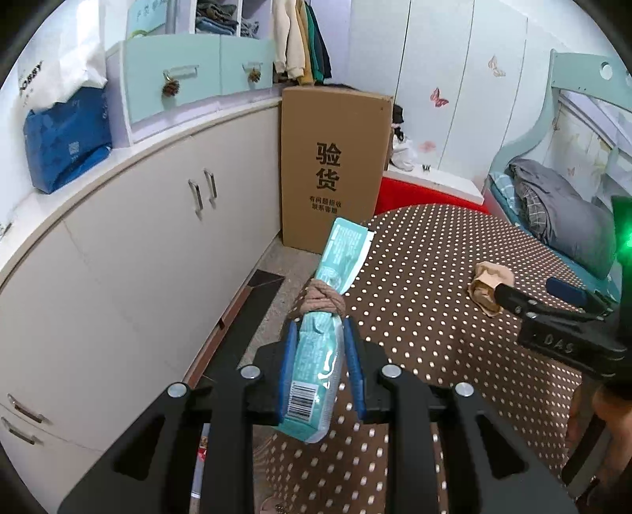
What's the camera's distance to the spot at pixel (462, 150) in mm? Leave out the unit. Answer: 1296
Please give distance of the spot at pixel (275, 149) from the spot at pixel (169, 290). Measure in mm. Leave out the unit. Answer: 728
does the spot at pixel (394, 299) sit closer to the lens than the spot at pixel (169, 290) does
Reply YES or NO. Answer: YES
Which of these two is further from the camera: the spot at pixel (326, 229), the spot at pixel (205, 172)? Answer: spot at pixel (326, 229)
